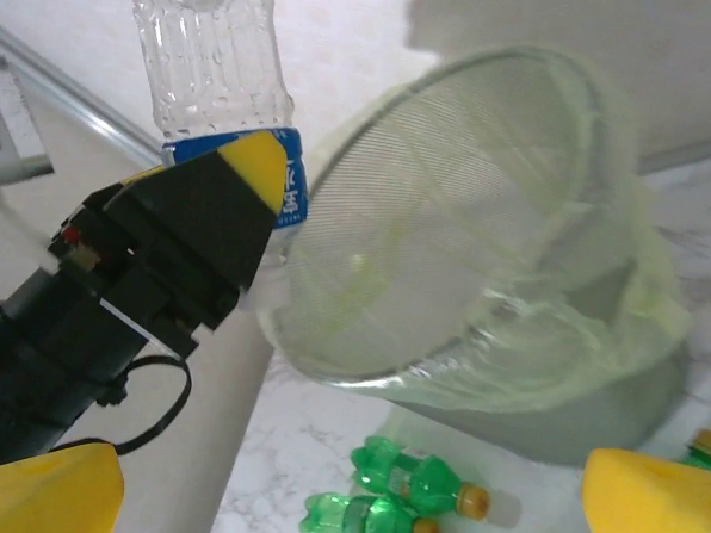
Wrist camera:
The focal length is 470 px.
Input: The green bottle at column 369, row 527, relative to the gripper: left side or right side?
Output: Right, that's it.
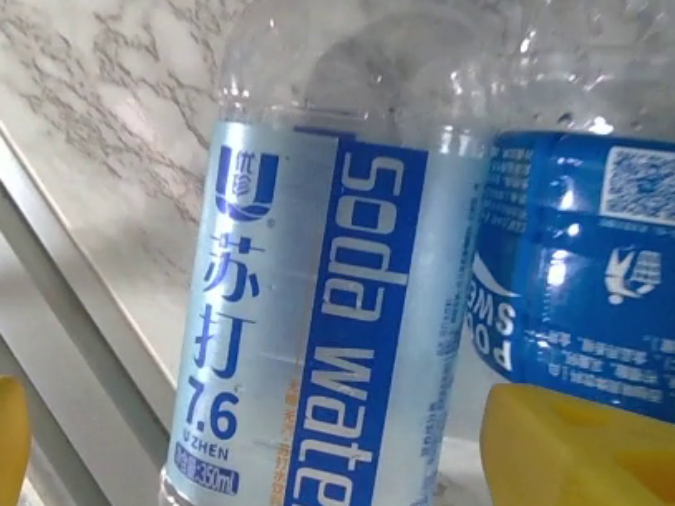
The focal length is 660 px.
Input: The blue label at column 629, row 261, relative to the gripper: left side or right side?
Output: Right, that's it.
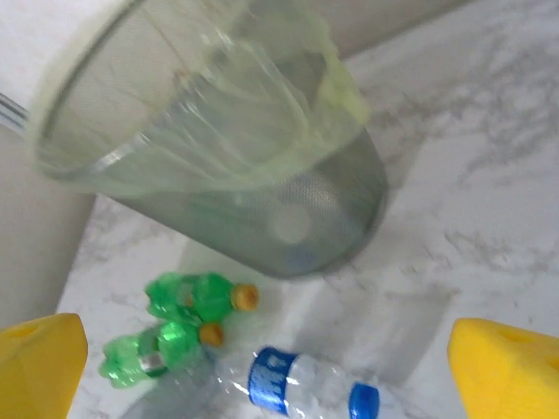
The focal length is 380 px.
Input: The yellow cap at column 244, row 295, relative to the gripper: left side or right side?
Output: Left, that's it.
